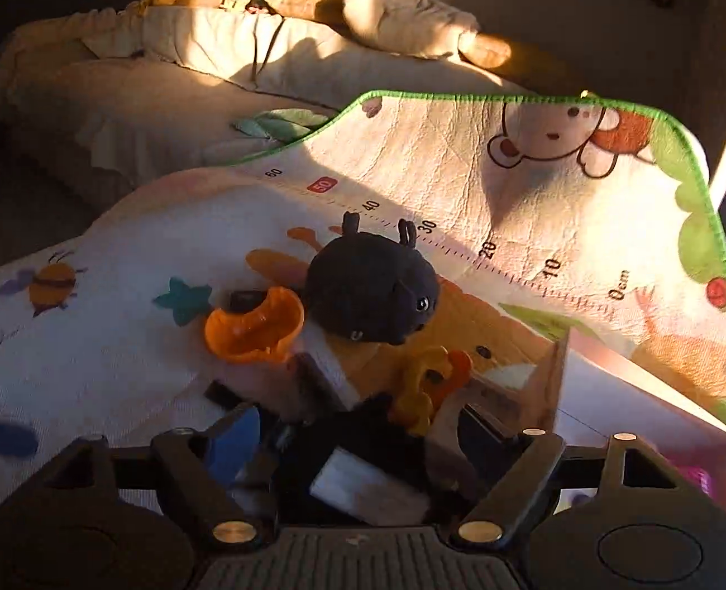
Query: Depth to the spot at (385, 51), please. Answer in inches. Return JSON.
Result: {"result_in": 42.5}
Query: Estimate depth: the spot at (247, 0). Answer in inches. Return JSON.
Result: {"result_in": 52.1}
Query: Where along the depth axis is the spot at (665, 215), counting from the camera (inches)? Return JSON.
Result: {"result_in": 17.3}
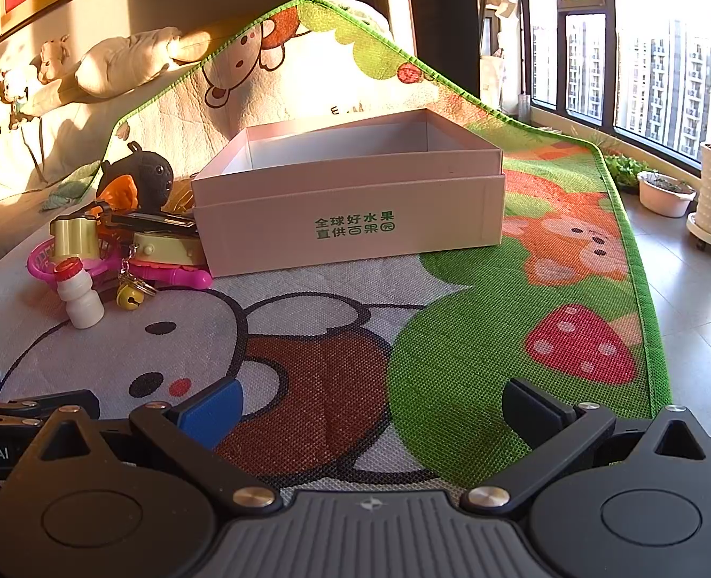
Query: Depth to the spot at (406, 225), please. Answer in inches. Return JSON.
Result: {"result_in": 9.8}
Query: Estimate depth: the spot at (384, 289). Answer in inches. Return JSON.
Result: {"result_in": 9.2}
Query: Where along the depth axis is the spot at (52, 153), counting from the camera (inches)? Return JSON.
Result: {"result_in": 45.9}
